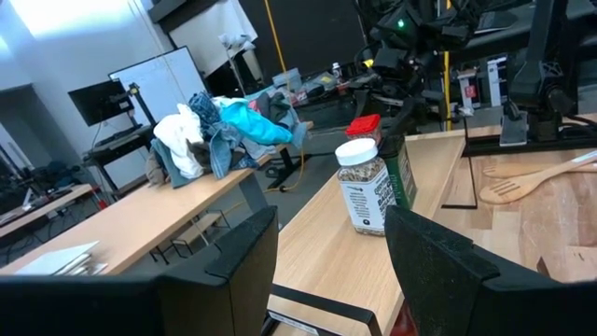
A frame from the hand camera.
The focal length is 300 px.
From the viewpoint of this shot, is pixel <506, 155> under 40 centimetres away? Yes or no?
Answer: no
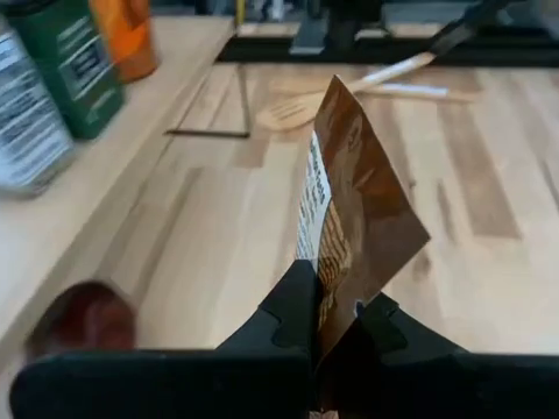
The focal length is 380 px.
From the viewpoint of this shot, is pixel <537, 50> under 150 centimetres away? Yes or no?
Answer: yes
